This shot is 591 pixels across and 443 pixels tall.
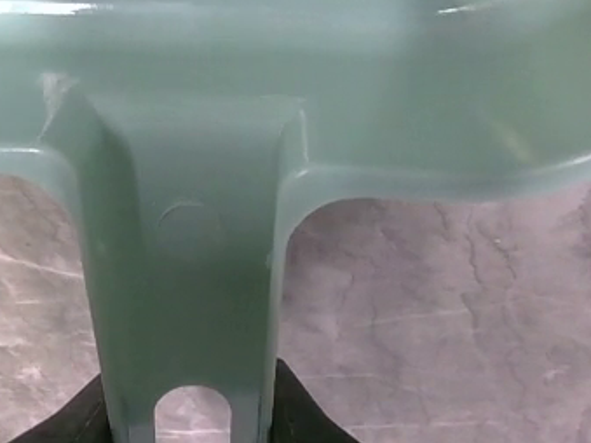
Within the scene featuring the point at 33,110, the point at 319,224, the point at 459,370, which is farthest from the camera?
the point at 459,370

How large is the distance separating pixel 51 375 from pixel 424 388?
0.313 feet

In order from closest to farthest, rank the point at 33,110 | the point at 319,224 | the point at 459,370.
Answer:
the point at 33,110 → the point at 319,224 → the point at 459,370

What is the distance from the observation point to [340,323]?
0.495 ft

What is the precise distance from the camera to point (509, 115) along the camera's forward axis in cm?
9.5

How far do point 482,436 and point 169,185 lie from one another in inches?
4.80

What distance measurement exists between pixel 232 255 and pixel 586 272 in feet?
0.246

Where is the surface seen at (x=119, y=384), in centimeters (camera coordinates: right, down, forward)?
(-2.9, 2.7, 10.8)

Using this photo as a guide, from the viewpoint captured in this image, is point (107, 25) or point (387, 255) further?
point (387, 255)

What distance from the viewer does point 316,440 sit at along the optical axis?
0.311ft

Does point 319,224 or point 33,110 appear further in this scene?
point 319,224

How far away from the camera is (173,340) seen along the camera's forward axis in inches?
4.14

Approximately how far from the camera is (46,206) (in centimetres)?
13.4

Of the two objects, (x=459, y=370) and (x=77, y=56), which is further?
(x=459, y=370)

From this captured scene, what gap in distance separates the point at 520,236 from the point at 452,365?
0.133ft

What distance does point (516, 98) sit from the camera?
96 mm

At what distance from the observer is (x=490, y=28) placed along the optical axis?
102mm

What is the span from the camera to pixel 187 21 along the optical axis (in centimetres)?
10.2

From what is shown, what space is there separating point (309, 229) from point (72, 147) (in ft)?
0.191

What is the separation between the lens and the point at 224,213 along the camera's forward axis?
0.310 feet

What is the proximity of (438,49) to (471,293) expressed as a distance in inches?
2.26

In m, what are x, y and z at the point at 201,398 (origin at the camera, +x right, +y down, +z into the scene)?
(-0.025, 0.046, 0.175)

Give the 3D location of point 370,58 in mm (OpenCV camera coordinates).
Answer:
(10, -23, 102)
